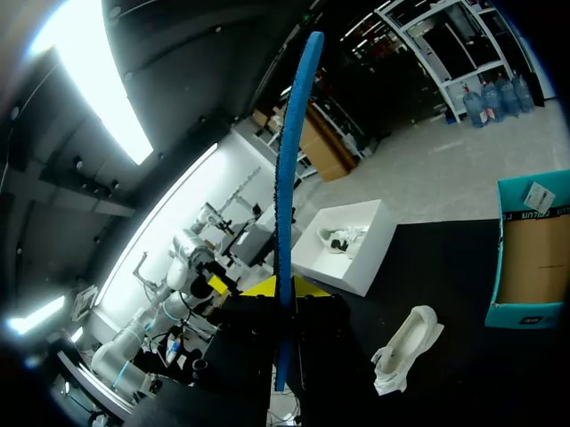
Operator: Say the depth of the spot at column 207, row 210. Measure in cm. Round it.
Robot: 159 cm
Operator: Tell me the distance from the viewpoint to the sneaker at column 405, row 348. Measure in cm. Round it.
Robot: 26 cm
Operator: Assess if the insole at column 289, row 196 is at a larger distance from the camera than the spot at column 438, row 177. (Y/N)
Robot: N
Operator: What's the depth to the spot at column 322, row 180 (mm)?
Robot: 4192 mm
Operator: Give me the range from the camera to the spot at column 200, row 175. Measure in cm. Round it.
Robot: 445 cm
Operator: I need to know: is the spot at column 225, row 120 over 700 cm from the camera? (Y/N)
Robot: N
